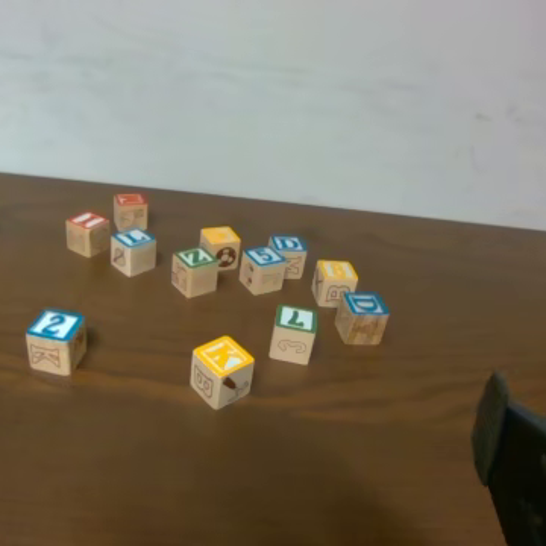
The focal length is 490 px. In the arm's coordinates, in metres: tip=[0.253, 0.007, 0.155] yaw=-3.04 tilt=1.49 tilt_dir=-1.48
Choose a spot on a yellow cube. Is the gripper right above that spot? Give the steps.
Yellow cube: at (220, 369)
Going straight down, the gripper lands: below the image
Gap right in the image ≈ 0.008 m
Gap up in the image ≈ 0.175 m
Image right, in the arm's axes = (cos(yaw), sin(yaw)) = (cos(-3.04), sin(-3.04)) = (-0.995, -0.101)
Image up, in the arm's axes = (-sin(yaw), cos(yaw)) = (0.101, -0.995)
Move = gap right × image right + gap up × image up = 0.008 × (-0.995, -0.101) + 0.175 × (0.101, -0.995) = (0.010, -0.175) m
New position = tip + move = (0.253, 0.007) + (0.010, -0.175) = (0.263, -0.168) m
Length of the move = √(0.010² + (-0.175)²) = 0.175 m
Lined up (within 0.02 m)? 0.175 ≥ 0.02, so no
